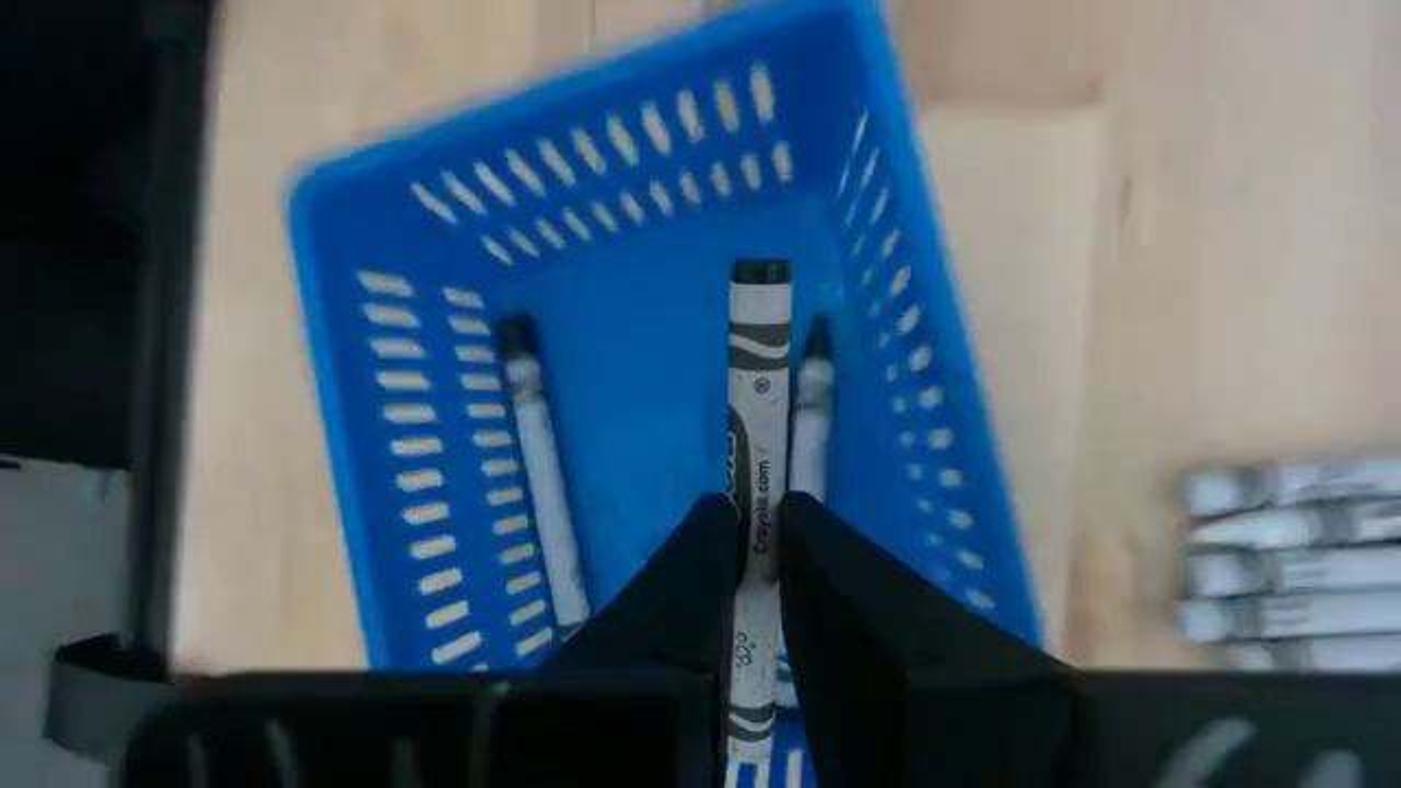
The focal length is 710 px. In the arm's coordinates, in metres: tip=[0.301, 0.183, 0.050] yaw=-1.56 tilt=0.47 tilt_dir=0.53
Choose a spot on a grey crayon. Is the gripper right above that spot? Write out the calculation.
Grey crayon: pixel (756, 416)
Spot straight below the gripper: (805, 489)
Gap right in the image ≈ 0.000 m
Gap up in the image ≈ 0.015 m
Image right, in the arm's axes = (cos(yaw), sin(yaw)) = (cos(-1.56), sin(-1.56)) = (0.011, -1.000)
Image up, in the arm's axes = (-sin(yaw), cos(yaw)) = (1.000, 0.011)
Move = gap right * image right + gap up * image up = 0.000 * (0.011, -1.000) + 0.015 * (1.000, 0.011) = (0.015, 0.000) m
New position = tip + move = (0.301, 0.183) + (0.015, 0.000) = (0.316, 0.183) m
Distance to move = sqrt(0.015^2 + 0.000^2) = 0.015 m
Lined up (within 0.02 m)? 0.015 < 0.02, so yes
